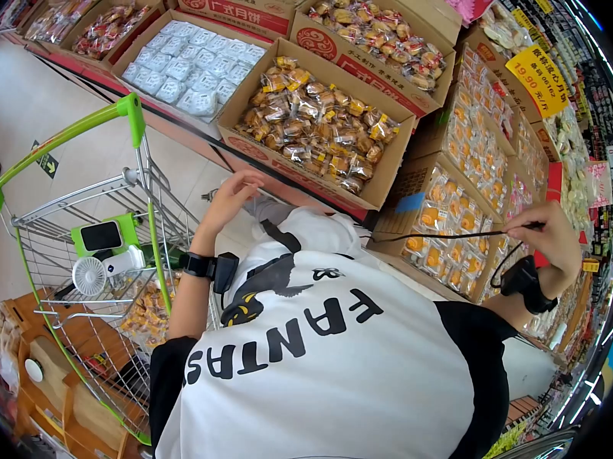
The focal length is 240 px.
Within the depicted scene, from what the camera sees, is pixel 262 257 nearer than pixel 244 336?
No

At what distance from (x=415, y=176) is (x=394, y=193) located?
9.0 centimetres

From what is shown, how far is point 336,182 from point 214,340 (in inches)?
19.52

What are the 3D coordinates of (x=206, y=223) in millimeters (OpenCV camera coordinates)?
(-159, -9, 353)

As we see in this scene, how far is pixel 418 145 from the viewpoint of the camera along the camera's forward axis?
0.621 meters

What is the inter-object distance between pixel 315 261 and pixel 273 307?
83 mm

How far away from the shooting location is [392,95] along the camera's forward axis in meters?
0.467

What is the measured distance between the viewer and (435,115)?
0.579 meters

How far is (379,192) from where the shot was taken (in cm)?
51.7

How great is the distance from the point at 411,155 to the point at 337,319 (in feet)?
2.048

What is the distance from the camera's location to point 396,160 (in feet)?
1.654

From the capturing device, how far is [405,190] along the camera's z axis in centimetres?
57.6

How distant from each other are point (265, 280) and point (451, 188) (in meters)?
0.540

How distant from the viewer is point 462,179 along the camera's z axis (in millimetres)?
539

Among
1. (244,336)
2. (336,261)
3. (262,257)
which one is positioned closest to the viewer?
(244,336)

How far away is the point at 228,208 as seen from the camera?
1.203ft

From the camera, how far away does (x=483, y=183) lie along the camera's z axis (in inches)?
22.65

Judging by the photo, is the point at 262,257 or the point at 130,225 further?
the point at 130,225

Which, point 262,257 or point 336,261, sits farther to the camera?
point 262,257

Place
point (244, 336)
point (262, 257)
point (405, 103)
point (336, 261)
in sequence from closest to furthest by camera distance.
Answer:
point (244, 336) < point (336, 261) < point (262, 257) < point (405, 103)

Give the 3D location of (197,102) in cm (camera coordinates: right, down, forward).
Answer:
(-24.5, -28.7, 43.6)

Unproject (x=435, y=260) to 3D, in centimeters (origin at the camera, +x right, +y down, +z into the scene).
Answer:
(31.8, 7.9, 51.6)

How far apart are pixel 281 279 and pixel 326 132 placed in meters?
0.405
